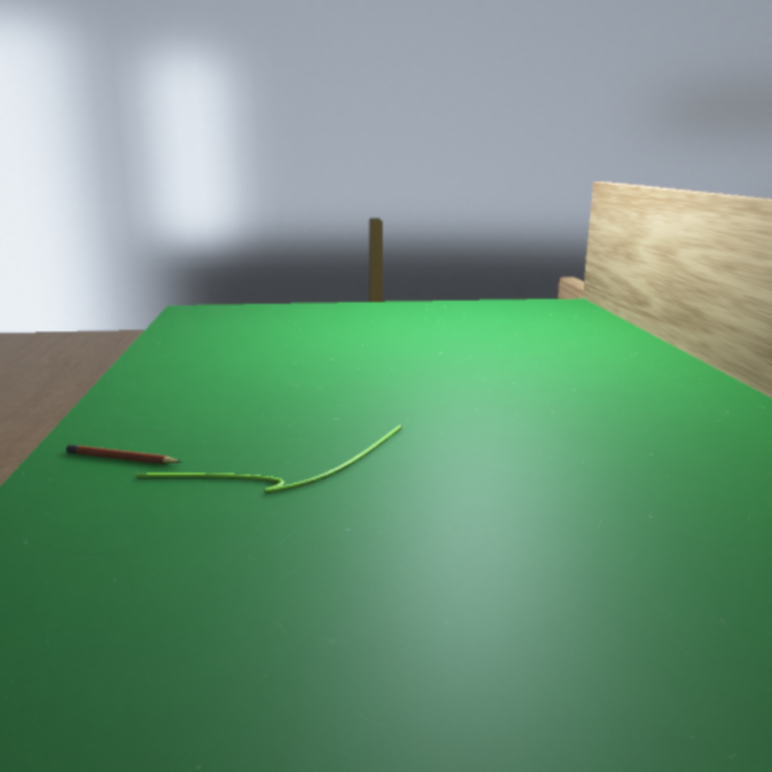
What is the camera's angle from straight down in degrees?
72
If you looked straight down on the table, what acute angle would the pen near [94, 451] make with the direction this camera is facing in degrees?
76
